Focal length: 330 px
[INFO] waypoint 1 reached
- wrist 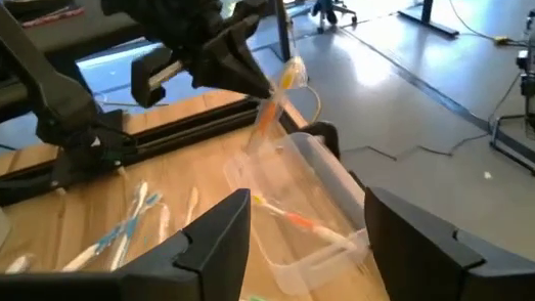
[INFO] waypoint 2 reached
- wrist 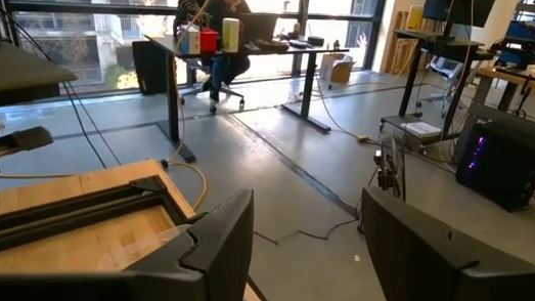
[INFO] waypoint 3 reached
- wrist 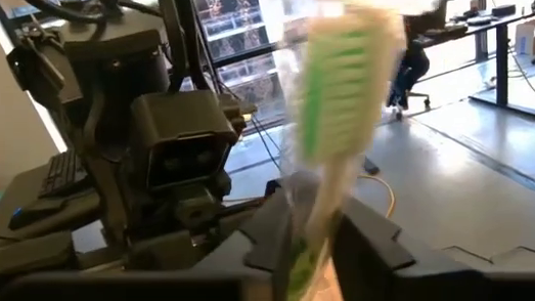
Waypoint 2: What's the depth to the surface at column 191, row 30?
85.5 inches
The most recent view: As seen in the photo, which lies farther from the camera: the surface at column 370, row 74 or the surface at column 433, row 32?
The surface at column 433, row 32
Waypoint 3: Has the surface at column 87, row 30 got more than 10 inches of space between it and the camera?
No
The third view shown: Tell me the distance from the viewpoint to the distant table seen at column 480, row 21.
92.3 inches
